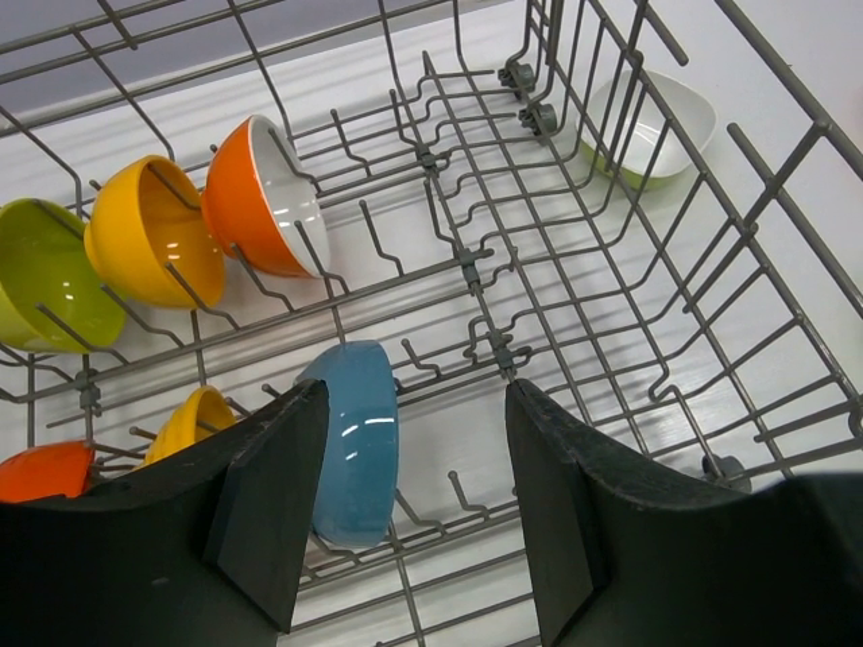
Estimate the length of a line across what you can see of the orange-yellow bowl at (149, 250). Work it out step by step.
Physical size ~ 9.4 cm
Edge pixels: (122, 169), (176, 307)
Apparent size = sqrt((176 - 122)**2 + (307 - 169)**2) = 148 px
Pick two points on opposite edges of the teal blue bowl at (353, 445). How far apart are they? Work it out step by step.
Physical size ~ 10.8 cm
Edge pixels: (342, 343), (363, 547)
Apparent size = sqrt((363 - 342)**2 + (547 - 343)**2) = 205 px
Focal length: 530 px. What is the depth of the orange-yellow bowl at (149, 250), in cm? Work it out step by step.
Depth = focal length * physical size / apparent size = 530 * 9.4 / 148 = 33.7 cm
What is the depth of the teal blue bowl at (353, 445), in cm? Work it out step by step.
Depth = focal length * physical size / apparent size = 530 * 10.8 / 205 = 27.9 cm
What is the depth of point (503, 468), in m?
0.367
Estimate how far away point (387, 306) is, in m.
0.412
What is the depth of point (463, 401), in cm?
38.6
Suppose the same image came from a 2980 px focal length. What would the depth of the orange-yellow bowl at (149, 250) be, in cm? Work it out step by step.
Depth = focal length * physical size / apparent size = 2980 * 9.4 / 148 = 189.3 cm
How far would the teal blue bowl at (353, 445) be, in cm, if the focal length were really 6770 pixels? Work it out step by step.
Depth = focal length * physical size / apparent size = 6770 * 10.8 / 205 = 356.7 cm
